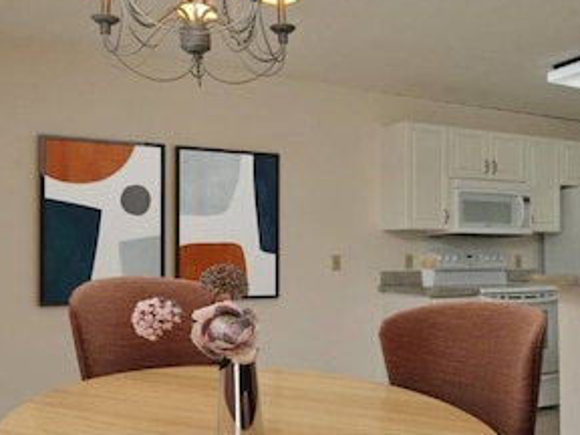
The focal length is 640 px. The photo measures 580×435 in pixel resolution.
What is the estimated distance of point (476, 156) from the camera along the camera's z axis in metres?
4.56

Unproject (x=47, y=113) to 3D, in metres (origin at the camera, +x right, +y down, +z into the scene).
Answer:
(-1.32, -0.56, 3.65)

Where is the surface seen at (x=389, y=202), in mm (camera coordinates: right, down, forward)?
(709, -99, 4442)

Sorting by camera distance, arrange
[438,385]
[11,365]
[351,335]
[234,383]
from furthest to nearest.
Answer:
[351,335]
[11,365]
[438,385]
[234,383]

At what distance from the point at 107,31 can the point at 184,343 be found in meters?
1.17

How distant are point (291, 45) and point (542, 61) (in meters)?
1.52

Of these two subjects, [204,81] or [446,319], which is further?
[204,81]

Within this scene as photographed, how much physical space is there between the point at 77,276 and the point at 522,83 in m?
3.10

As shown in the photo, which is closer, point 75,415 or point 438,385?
point 75,415

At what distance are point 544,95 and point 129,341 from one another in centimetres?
356

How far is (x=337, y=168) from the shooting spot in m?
4.38

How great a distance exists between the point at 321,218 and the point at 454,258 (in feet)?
3.51

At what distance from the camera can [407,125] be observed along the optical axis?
4.34 m

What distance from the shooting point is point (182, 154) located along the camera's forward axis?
3.89 metres

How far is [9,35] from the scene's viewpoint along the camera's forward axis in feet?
11.7

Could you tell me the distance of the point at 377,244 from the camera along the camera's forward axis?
14.7ft

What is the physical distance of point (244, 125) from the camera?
411 centimetres

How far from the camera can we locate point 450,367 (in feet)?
6.37

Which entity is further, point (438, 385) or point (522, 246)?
point (522, 246)

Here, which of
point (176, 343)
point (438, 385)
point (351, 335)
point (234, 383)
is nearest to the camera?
point (234, 383)

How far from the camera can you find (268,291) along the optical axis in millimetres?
4055

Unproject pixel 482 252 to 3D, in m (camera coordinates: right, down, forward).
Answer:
(1.51, 0.28, 4.88)

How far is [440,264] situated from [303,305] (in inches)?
41.5
